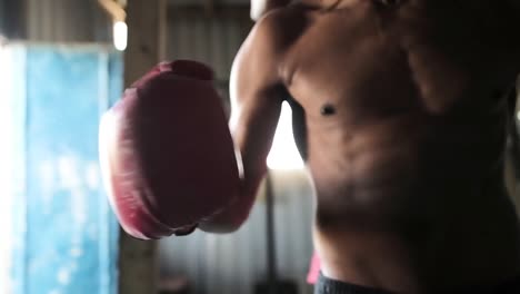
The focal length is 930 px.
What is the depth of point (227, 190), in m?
1.170
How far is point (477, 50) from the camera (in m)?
1.231
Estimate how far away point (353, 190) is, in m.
1.220
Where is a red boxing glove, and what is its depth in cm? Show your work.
Pixel: (169, 152)
Endpoints: (156, 238), (180, 60)
Size in the image = √((180 − 156)² + (238 − 60)²) = 180 px
Actual size ≈ 22.0 cm
Distance from the camera = focal length × actual size / size in the image = 930 × 22.0 / 180 = 113.7 cm
